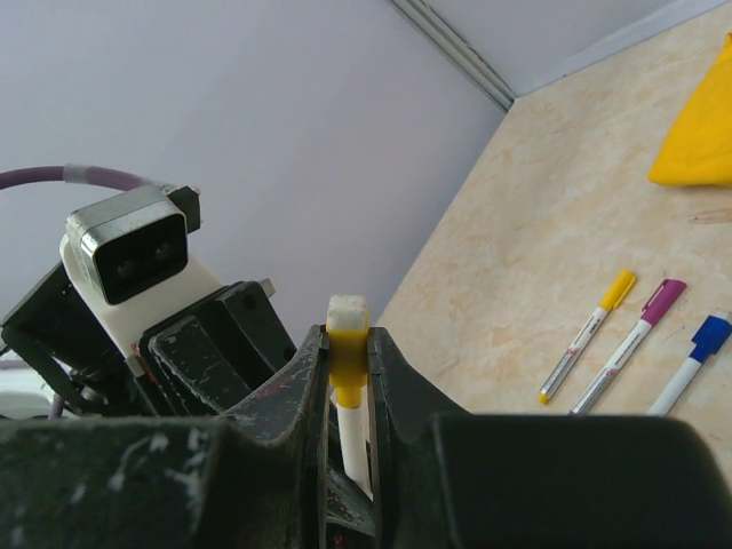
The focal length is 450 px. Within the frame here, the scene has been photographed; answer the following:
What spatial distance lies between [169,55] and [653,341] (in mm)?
773

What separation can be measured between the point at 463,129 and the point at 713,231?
0.60 meters

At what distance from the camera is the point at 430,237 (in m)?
0.82

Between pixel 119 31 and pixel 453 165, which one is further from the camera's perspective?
pixel 453 165

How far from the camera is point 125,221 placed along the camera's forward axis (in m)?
0.18

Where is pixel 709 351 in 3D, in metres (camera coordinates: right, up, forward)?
(0.235, -0.050, 0.302)

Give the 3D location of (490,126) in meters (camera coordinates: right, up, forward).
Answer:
(0.255, 0.312, 0.916)

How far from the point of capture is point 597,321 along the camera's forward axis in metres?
0.39

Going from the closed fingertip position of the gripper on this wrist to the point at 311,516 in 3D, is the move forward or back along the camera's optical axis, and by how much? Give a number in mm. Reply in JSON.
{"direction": "back", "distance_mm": 75}

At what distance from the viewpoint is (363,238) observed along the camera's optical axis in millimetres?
841

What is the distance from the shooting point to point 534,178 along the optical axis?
634mm

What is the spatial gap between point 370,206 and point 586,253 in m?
0.45

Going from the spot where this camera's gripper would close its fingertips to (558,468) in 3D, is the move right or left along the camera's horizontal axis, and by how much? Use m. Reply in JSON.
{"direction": "right", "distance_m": 0.017}

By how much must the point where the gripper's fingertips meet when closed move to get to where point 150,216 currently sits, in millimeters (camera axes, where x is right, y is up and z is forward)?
(-87, 46, 38)

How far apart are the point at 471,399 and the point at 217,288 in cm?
33.9

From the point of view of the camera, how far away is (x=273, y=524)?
0.181ft

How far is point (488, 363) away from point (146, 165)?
603 millimetres

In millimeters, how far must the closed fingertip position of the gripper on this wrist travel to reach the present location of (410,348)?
515

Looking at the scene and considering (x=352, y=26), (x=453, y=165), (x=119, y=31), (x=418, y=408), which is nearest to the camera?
(x=418, y=408)

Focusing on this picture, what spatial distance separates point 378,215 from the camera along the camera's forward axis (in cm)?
84.9

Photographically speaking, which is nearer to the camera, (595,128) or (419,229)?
(595,128)

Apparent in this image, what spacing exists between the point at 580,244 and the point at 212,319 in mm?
407

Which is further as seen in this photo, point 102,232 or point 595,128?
point 595,128

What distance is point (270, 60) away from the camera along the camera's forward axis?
76.8 centimetres

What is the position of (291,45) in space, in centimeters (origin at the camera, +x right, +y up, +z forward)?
(-13.1, 40.8, 77.8)

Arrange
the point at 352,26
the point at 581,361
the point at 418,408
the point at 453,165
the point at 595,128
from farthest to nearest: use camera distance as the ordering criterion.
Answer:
the point at 453,165
the point at 352,26
the point at 595,128
the point at 581,361
the point at 418,408

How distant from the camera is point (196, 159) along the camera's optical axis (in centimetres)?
74.0
